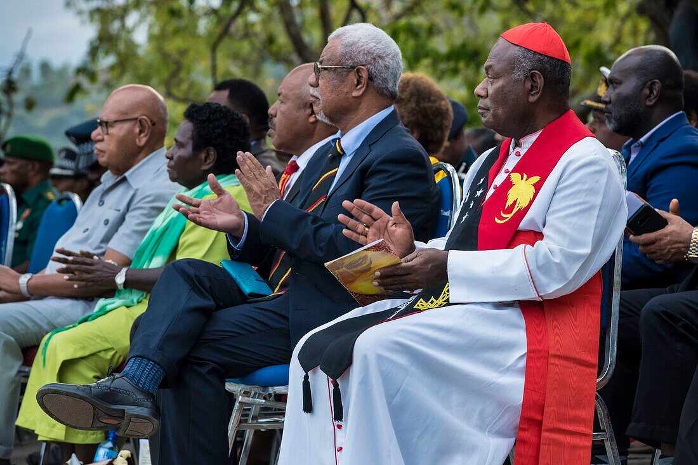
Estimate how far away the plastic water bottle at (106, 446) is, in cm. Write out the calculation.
Edge pixels: (114, 431), (94, 461)
Actual size ≈ 17.8 cm
Size in pixels = √((114 − 94)² + (461 − 431)²) = 36 px
Focal length ≈ 1750 px
Depth = focal length × actual size ÷ size in pixels = 1750 × 17.8 ÷ 36 = 865.3 cm
